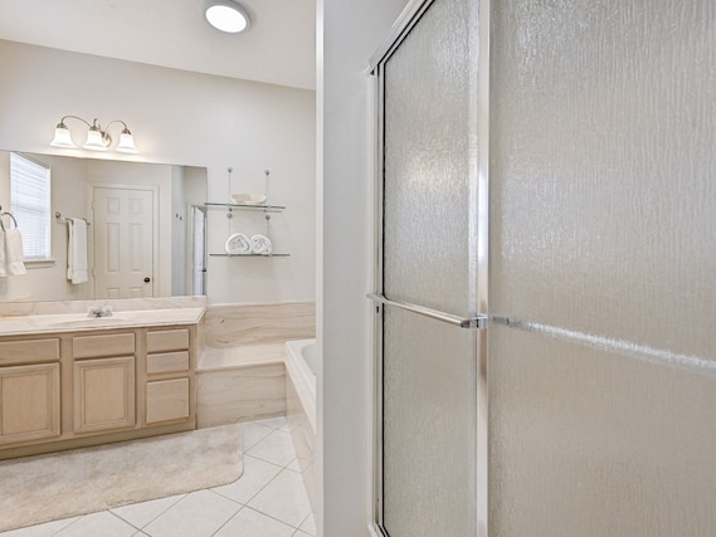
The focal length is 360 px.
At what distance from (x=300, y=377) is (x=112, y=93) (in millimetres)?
2574

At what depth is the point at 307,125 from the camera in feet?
10.6

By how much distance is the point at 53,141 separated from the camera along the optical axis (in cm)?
260

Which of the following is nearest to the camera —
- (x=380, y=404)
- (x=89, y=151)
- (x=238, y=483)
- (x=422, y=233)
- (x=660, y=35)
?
(x=660, y=35)

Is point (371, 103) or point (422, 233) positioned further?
point (371, 103)

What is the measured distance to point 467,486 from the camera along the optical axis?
2.84ft

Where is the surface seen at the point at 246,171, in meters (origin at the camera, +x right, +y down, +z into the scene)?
(-0.96, -0.84, 3.10)

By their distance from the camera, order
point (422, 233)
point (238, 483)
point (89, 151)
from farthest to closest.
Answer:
point (89, 151) > point (238, 483) > point (422, 233)

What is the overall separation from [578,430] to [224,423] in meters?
2.62

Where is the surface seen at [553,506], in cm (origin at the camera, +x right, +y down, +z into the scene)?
(35, 43, 64)

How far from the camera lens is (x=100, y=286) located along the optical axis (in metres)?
2.77

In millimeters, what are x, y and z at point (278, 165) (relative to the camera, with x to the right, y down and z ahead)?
(-698, -913, 3173)

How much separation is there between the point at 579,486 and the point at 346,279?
0.97 m

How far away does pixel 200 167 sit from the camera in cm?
298

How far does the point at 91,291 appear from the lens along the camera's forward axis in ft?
9.00

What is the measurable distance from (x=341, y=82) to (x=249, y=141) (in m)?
1.96

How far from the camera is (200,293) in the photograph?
300 centimetres

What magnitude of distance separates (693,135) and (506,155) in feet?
1.11

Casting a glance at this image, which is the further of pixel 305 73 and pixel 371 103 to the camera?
pixel 305 73

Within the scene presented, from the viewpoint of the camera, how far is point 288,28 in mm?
2369

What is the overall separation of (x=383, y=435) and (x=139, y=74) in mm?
3146

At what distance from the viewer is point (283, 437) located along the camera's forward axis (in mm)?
2507

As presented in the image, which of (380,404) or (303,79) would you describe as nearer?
(380,404)
